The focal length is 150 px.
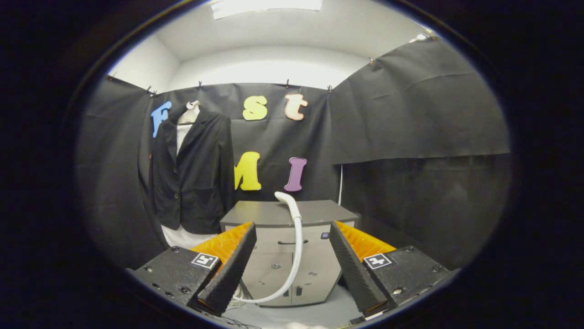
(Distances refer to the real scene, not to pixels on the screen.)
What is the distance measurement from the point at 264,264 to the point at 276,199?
69.7 centimetres

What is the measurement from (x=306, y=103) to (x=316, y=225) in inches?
43.22

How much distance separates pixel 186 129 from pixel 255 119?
0.630 meters

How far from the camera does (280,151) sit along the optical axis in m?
1.148

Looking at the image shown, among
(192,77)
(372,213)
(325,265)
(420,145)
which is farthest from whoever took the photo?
(192,77)

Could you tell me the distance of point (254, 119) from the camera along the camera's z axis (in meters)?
1.080

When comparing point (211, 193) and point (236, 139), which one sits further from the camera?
point (236, 139)

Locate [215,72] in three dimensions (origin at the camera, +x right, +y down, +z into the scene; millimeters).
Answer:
(-822, -1089, 1012)

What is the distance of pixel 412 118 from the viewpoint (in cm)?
44.9

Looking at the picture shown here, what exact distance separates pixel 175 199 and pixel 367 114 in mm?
1095

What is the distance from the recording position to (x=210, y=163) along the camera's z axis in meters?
0.543

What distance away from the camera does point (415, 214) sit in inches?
19.44

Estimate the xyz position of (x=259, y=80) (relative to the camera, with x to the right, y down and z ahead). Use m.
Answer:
(-0.338, -0.900, 1.100)

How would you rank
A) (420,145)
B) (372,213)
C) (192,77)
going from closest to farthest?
(420,145) < (372,213) < (192,77)

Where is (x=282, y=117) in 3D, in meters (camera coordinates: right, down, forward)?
(-0.114, -0.450, 1.131)

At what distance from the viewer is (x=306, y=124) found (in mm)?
1180

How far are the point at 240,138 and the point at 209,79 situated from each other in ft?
2.823

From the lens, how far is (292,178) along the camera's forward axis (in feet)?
3.855

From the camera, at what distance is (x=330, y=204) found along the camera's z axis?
2.480ft

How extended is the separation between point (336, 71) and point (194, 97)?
146.5cm

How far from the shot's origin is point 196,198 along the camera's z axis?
0.499 meters
